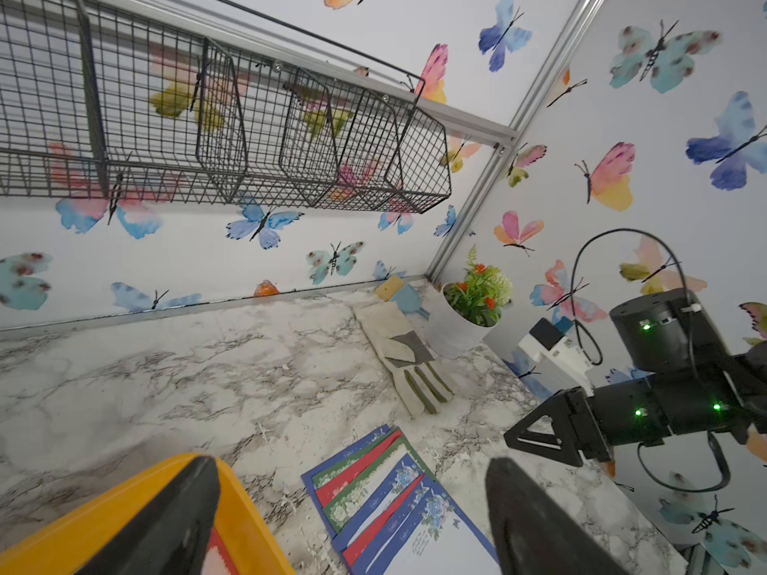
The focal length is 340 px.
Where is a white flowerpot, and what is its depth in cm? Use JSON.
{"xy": [451, 333], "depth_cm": 69.6}
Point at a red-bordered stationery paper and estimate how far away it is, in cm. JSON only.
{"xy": [329, 491], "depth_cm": 45.2}
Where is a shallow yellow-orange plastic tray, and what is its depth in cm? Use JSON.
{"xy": [59, 548], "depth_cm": 29.1}
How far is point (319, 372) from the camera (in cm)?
59.4
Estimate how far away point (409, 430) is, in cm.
57.2
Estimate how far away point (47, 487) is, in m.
0.356
